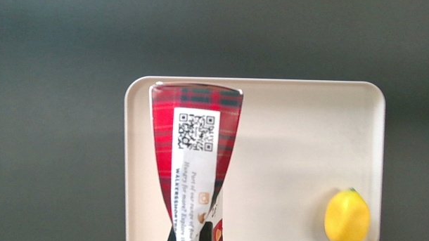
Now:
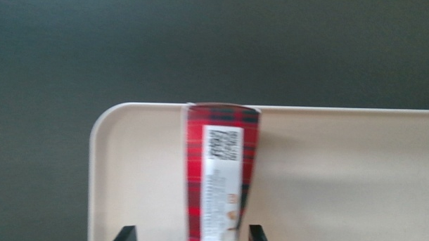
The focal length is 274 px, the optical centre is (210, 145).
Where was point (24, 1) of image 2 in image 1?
[78, 11]
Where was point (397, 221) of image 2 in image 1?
[313, 151]
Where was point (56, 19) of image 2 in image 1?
[98, 22]
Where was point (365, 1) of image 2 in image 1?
[296, 11]
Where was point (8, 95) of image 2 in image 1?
[70, 72]
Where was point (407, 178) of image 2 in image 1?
[320, 124]
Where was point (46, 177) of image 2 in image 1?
[95, 124]
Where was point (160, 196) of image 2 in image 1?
hidden
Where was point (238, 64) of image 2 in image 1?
[215, 52]
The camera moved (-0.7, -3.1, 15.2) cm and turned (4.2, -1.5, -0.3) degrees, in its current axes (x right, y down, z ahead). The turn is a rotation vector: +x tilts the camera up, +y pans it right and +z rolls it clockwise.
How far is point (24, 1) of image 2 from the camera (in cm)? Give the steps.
Match in image 1: (78, 11)
Lens distortion: small
Without the rotation = (78, 11) rotated by (-4.2, 1.5, 0.3) degrees = (91, 36)
Disparity in x = 91 - 24 = 67 px
Pixels from centre = 91 - 210 = -119 px
Depth = (focal length * move right - pixels from centre * move ahead) / disparity = (274 * (-0.7) - (-119) * 15.2) / 67 = (-191.8 - (-1808.8)) / 67 = 1617 / 67 = 24.1 cm
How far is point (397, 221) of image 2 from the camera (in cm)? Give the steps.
Match in image 1: (313, 151)
Lens distortion: small
Without the rotation = (313, 151) rotated by (-4.2, 1.5, 0.3) degrees = (322, 172)
Disparity in x = 322 - 397 = -75 px
Pixels from centre = 322 - 210 = 112 px
Depth = (focal length * move right - pixels from centre * move ahead) / disparity = (274 * (-0.7) - 112 * 15.2) / (-75) = (-191.8 - 1702.4) / (-75) = -1894.2 / (-75) = 25.3 cm
